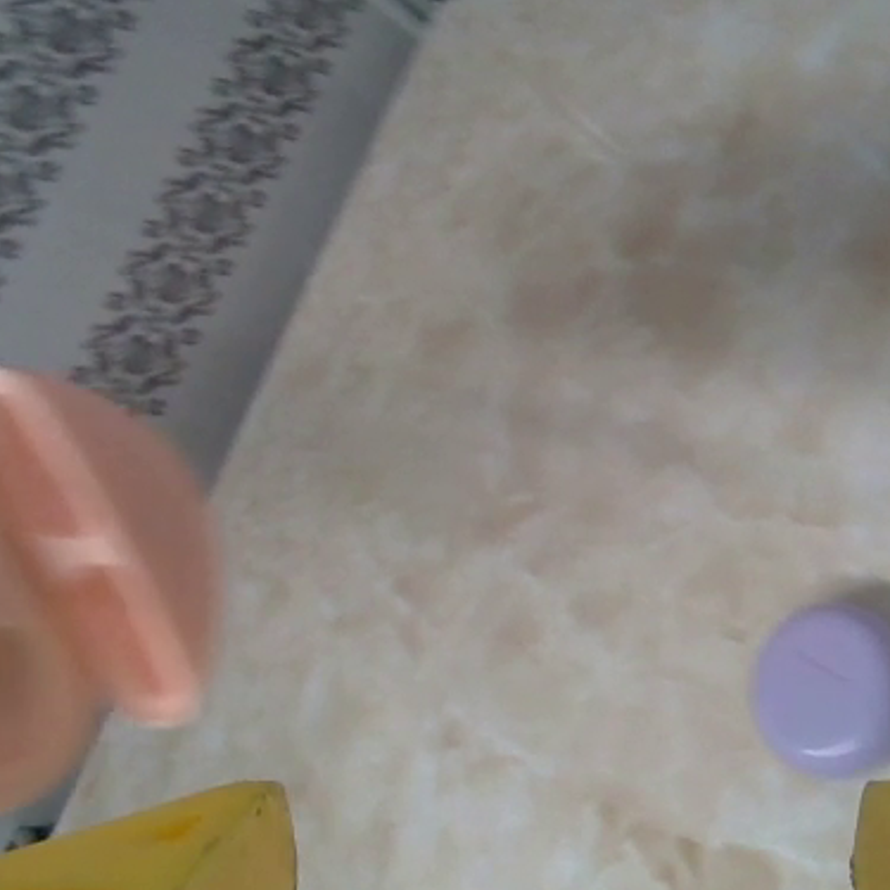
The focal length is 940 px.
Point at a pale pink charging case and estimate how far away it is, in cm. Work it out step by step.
Position in the image: (13, 549)
Opposite edges: (14, 373), (14, 805)
Apparent size = 805 - 373 = 432 px
Real size ≈ 4.9 cm
Distance from the camera = focal length × real size / apparent size = 940 × 4.9 / 432 = 10.7 cm
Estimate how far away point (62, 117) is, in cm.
63.9
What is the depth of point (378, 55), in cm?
76.5
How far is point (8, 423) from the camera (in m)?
0.102
